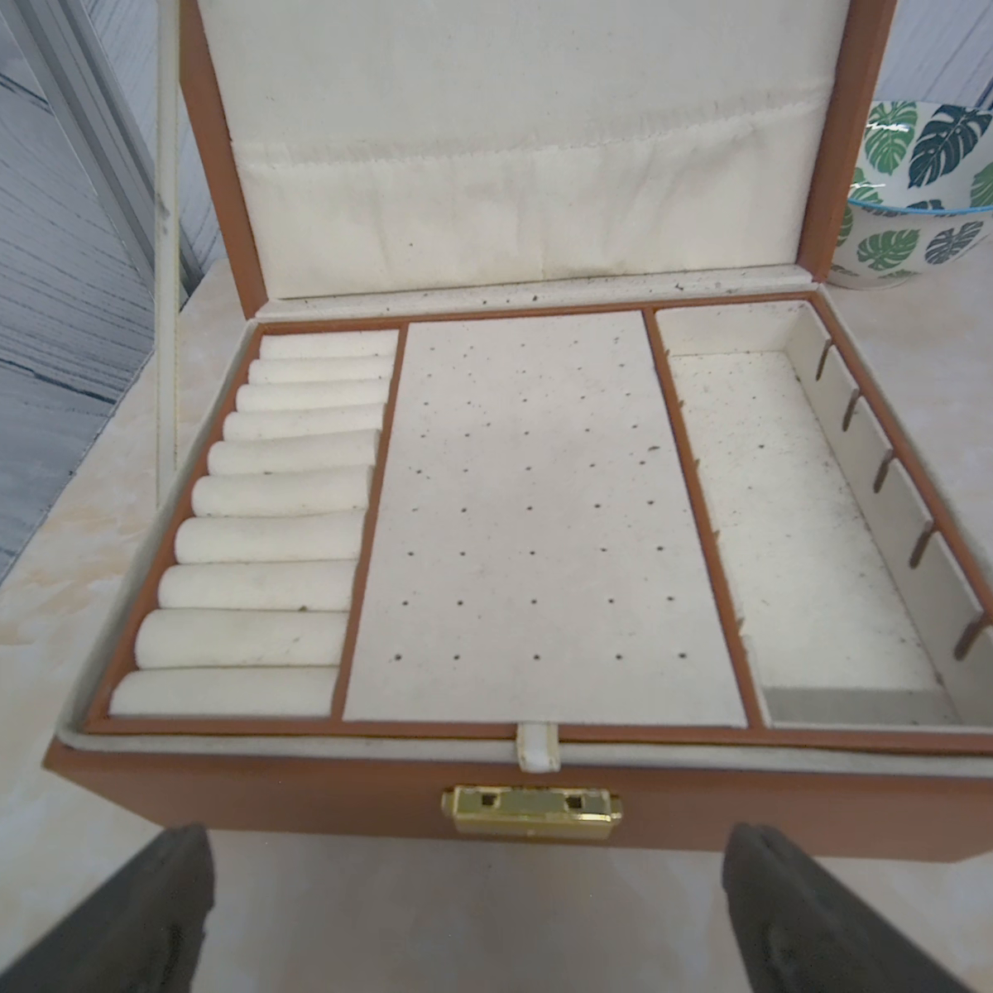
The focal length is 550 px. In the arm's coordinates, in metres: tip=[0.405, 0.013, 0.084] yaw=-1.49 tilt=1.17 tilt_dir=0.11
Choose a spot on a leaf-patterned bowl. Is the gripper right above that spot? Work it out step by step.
Leaf-patterned bowl: pixel (952, 163)
Where the gripper would land: (473, 910)
Error right in the image ≈ 0.276 m
Error up in the image ≈ 0.317 m
Image right, in the arm's axes = (cos(yaw), sin(yaw)) = (cos(-1.49), sin(-1.49)) = (0.081, -0.997)
Image up, in the arm's axes = (-sin(yaw), cos(yaw)) = (0.997, 0.081)
Move = error right * image right + error up * image up = 0.276 * (0.081, -0.997) + 0.317 * (0.997, 0.081) = (0.338, -0.249) m
New position = tip + move = (0.405, 0.013) + (0.338, -0.249) = (0.743, -0.236) m
Length of the move = sqrt(0.338^2 + (-0.249)^2) = 0.420 m
Lined up (within 0.02 m)? 0.420 >= 0.02, so no
